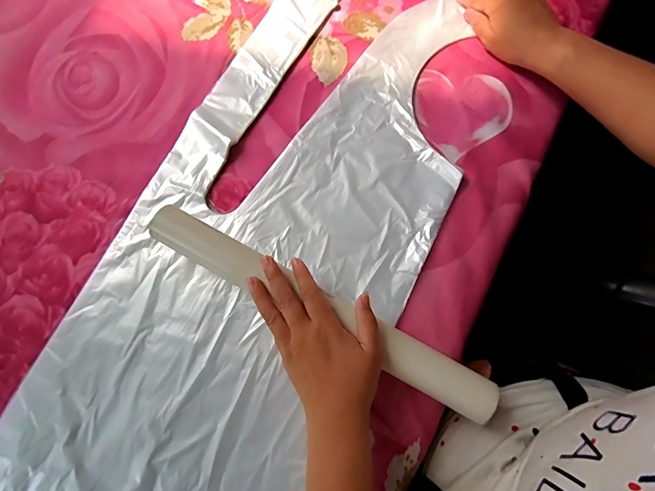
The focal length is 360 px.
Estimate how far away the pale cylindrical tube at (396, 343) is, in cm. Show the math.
Edge pixels: (155, 214), (495, 410)
True size ≈ 38.4 cm
Size in the image = √((495 - 155)² + (410 - 214)²) = 392 px
Depth = focal length · true size / size in the image = 360 · 38.4 / 392 = 35.3 cm
